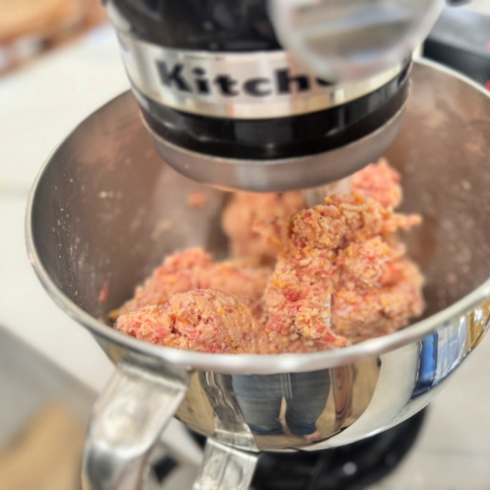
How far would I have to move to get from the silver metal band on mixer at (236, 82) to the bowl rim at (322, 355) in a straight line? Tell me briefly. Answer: ~10.8 cm
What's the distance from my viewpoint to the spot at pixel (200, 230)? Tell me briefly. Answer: Close to 55.9 cm.
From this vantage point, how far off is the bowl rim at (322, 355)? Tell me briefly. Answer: I'd estimate 29.6 cm.
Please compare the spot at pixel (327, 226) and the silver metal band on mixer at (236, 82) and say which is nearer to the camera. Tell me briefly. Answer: Going with the silver metal band on mixer at (236, 82).
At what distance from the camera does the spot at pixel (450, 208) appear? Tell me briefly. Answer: 52.3 cm or so.
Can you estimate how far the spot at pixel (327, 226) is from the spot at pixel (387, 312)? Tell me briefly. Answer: They're about 7.2 cm apart.
